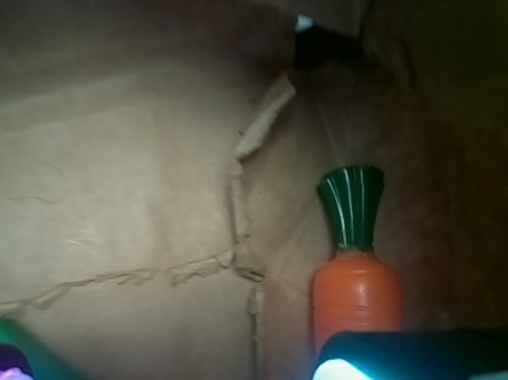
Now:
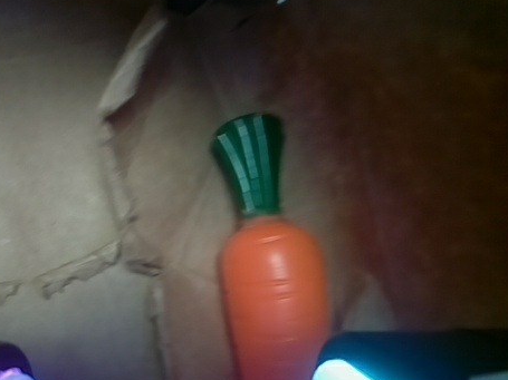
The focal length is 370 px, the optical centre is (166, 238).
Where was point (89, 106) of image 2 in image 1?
[223, 141]
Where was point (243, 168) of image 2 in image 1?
[343, 210]
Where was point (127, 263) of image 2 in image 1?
[238, 269]
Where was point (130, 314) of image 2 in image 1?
[233, 309]
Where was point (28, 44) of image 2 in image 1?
[182, 88]
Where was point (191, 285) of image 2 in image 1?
[286, 294]
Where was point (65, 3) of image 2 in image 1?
[213, 57]
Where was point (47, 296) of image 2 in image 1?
[173, 285]
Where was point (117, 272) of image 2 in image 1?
[228, 274]
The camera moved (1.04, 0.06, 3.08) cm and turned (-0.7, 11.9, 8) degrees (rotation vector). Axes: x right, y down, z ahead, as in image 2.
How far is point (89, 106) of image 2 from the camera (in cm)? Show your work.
In image 1: (223, 141)
Lens distortion: small
Without the rotation = (223, 141) rotated by (0.7, -11.9, -8) degrees = (132, 135)
Disparity in x = 132 - 89 = 43 px
Pixels from centre = 132 - 166 = -34 px
Depth = (focal length * move right - pixels from centre * move ahead) / disparity = (370 * 1.04 - (-34) * 3.08) / 43 = (384.8 - (-104.72)) / 43 = 489.52 / 43 = 11.4 cm
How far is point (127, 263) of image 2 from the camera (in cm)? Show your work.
In image 1: (238, 269)
Lens distortion: small
Without the rotation = (238, 269) rotated by (0.7, -11.9, -8) degrees = (164, 259)
Disparity in x = 164 - 127 = 37 px
Pixels from centre = 164 - 166 = -2 px
Depth = (focal length * move right - pixels from centre * move ahead) / disparity = (370 * 1.04 - (-2) * 3.08) / 37 = (384.8 - (-6.16)) / 37 = 390.96 / 37 = 10.6 cm
